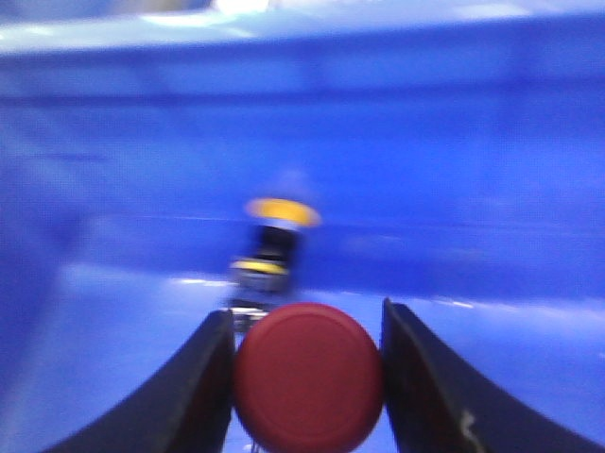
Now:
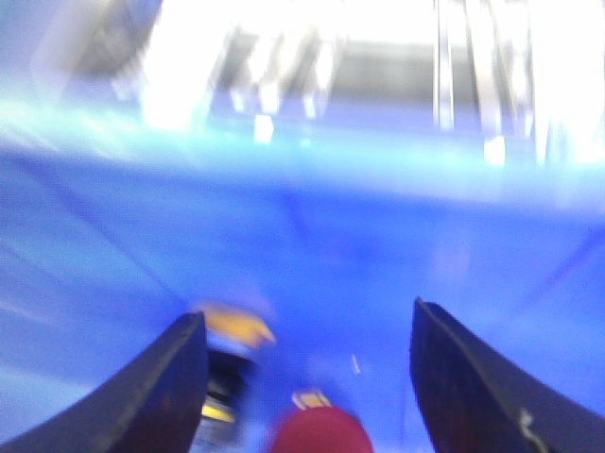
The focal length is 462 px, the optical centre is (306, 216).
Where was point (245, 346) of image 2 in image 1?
[293, 227]
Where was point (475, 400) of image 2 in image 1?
on the gripper
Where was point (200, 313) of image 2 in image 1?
on the gripper
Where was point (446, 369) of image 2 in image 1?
on the gripper
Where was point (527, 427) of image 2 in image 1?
on the gripper
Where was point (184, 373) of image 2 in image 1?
on the gripper
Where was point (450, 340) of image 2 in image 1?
on the gripper
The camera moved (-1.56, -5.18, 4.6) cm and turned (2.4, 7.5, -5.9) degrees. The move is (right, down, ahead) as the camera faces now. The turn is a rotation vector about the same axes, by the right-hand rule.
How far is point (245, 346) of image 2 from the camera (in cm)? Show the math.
In image 1: (293, 227)
Lens distortion: small
With the camera's turn undone = (293, 227) rotated by (-2.4, -7.5, 5.9) degrees = (230, 242)
Shift in y = 242 − 346 = -104 px
Pixels from centre = 242 − 216 = 26 px
Depth = (focal length × move down − pixels from centre × move ahead) / shift = (462 × (-5.18) − 26 × 4.6) / (-104) = (-2393.16 − 119.6) / (-104) = -2512.76 / (-104) = 24.2 cm
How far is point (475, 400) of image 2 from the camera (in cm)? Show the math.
In image 1: it moves with the camera, so can't triangulate
Estimated depth ≈ 8.0 cm
